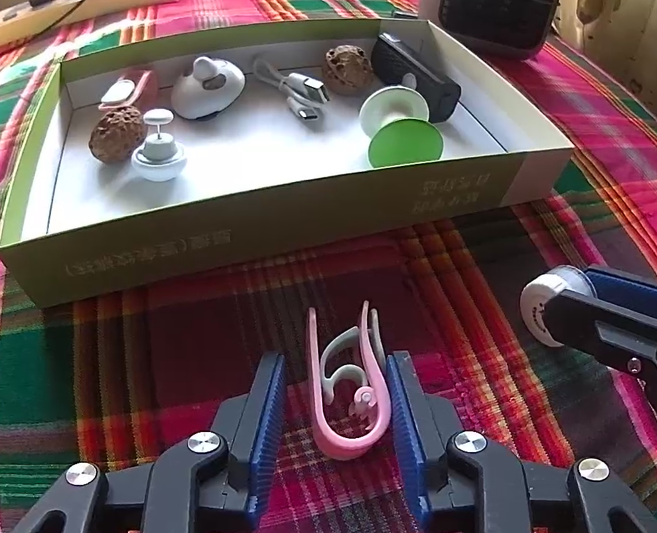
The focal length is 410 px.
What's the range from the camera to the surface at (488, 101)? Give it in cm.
21.2 centimetres
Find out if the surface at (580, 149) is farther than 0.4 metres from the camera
no
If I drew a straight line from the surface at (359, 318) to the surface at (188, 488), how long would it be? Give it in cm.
8.8 centimetres
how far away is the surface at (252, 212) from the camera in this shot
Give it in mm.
130 millimetres
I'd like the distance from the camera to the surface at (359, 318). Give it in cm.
14.1 centimetres
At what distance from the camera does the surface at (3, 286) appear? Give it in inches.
5.2 inches
